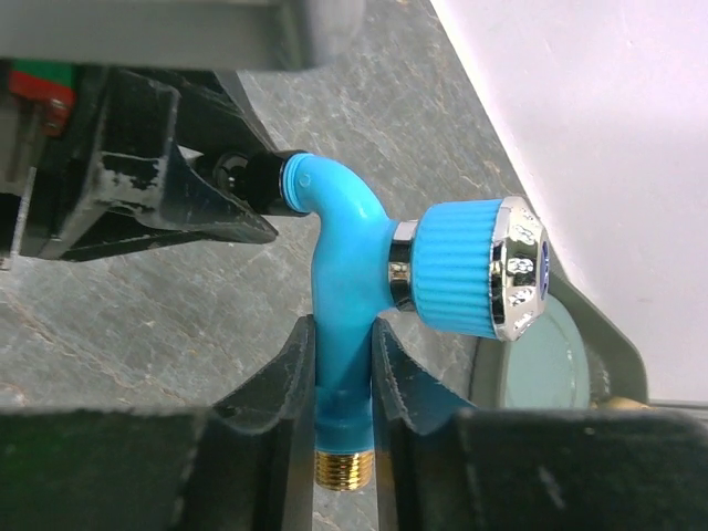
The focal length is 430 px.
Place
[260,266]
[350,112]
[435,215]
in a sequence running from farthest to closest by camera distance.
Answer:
[350,112] > [260,266] > [435,215]

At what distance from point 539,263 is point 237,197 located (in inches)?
3.86

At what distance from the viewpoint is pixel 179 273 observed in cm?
36.0

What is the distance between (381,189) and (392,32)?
0.773 ft

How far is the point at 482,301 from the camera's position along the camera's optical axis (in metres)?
0.107

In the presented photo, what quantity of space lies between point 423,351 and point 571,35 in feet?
1.537

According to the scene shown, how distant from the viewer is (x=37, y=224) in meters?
0.097

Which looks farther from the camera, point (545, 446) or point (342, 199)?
point (342, 199)

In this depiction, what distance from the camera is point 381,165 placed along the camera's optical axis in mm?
518

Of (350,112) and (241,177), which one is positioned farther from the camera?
(350,112)

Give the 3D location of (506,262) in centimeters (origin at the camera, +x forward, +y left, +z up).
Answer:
(10.5, -3.7, 0.1)

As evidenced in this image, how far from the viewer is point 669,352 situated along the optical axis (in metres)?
0.705

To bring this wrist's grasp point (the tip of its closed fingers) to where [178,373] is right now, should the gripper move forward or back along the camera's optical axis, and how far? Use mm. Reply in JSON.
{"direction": "forward", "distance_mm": 196}

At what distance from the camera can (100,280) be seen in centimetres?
32.5

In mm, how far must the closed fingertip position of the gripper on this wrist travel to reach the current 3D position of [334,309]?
23

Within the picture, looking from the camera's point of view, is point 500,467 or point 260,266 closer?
point 500,467

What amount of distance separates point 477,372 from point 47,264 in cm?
45.0

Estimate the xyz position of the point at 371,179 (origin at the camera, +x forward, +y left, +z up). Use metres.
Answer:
(0.505, -0.022, 0.101)

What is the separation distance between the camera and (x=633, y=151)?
59.7 cm

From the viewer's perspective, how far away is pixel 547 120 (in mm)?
650

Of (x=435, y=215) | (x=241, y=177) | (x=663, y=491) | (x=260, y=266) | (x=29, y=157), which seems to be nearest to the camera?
(x=663, y=491)

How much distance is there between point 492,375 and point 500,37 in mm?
488

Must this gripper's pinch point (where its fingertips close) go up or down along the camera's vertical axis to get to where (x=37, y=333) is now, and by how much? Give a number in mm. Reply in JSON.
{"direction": "down", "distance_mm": 26}

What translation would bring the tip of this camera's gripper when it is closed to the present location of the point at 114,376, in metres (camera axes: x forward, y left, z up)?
(0.169, 0.174, -0.061)

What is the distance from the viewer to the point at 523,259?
107mm

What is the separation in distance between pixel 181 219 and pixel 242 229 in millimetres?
44

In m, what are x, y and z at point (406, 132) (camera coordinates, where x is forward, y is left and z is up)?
(0.556, -0.070, 0.173)
